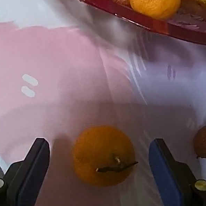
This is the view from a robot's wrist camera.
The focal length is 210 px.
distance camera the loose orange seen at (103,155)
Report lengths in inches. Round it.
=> 5in
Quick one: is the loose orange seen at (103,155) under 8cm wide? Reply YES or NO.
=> YES
